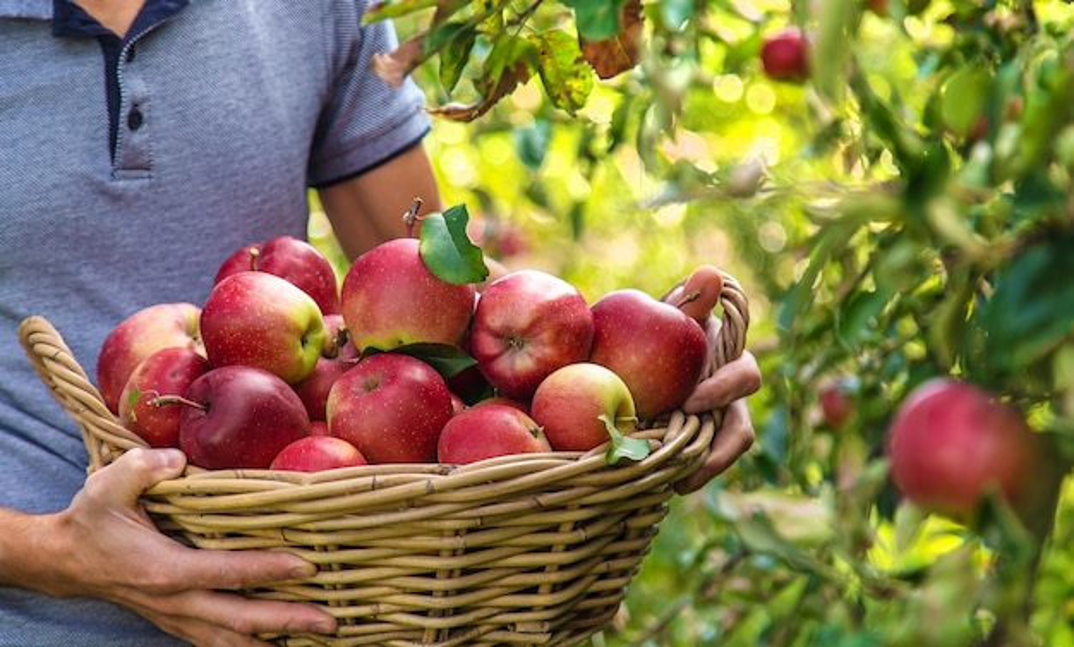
The red apple near column 959, row 448 measures 2.8 in across.
In camera coordinates, the red apple near column 959, row 448 has a depth of 37.1 in.
